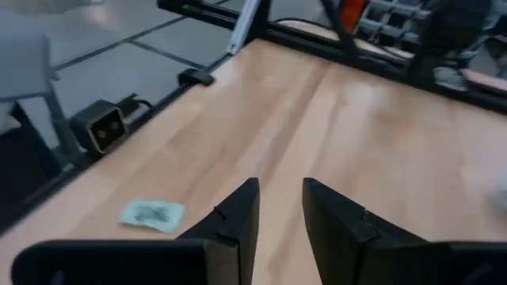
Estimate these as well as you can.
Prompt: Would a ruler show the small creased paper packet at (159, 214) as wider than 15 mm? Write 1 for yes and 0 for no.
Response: 1

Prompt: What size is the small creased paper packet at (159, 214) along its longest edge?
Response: 57 mm.

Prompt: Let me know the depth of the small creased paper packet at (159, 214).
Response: 251 mm.

